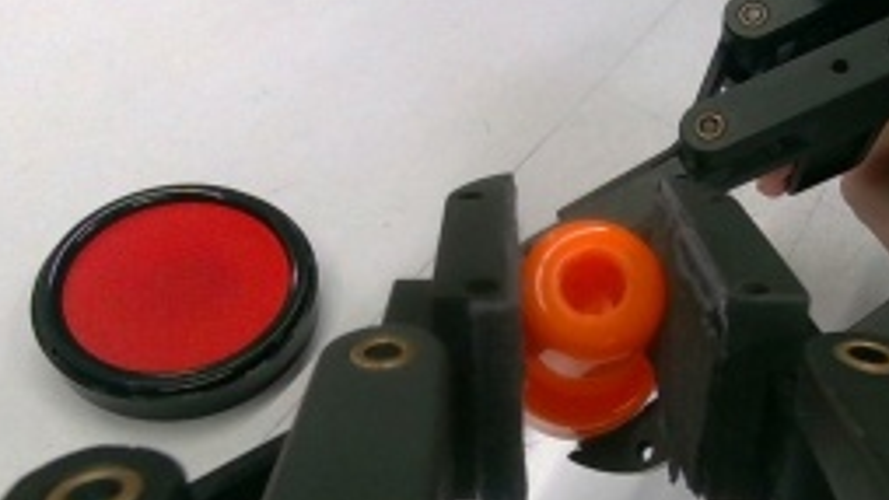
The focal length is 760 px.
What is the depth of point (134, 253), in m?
0.20
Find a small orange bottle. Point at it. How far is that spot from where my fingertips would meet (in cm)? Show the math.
Where the fingertips would meet: at (565, 282), depth ≈ 10.8 cm
Small orange bottle: at (589, 270), depth ≈ 10.4 cm
Ahead = object depth - fingertip depth = 10.4 - 10.8 = -0.4 cm
Right of the fingertips ≈ 0.3 cm
Down from the fingertips ≈ -0.1 cm
Total distance = √(ahead² + right² + down²) = √((-0.4)² + 0.3² + (-0.1)²) = 0.5 cm
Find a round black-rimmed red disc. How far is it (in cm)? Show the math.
Pixel: (173, 295)
Edges: (33, 302), (313, 302)
Size in the image = 313 - 33 = 280 px
Real size ≈ 6.6 cm
Depth = focal length × real size / size in the image = 760 × 6.6 / 280 = 17.9 cm
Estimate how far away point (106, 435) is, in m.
0.18
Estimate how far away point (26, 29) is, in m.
0.26
